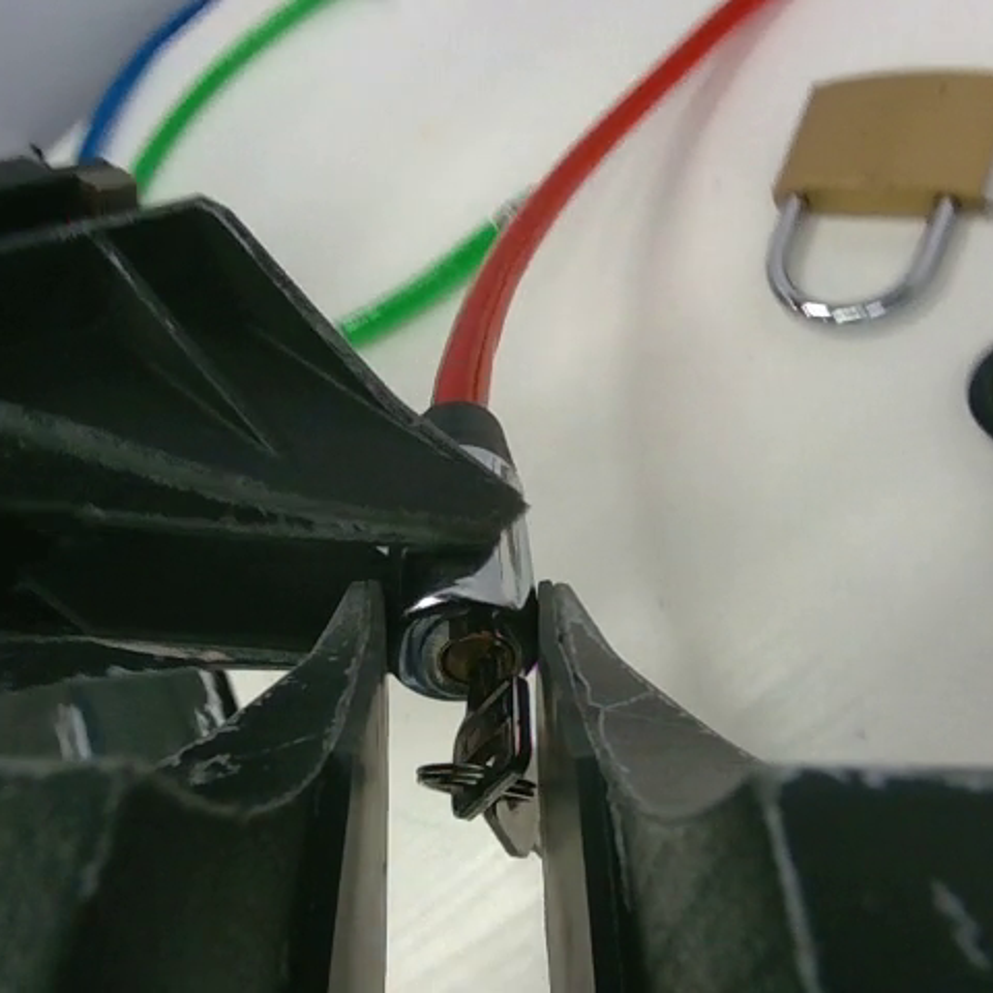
[INFO] width (the brass padlock) (cm): 6
[INFO] the brass padlock z-depth (cm): 30
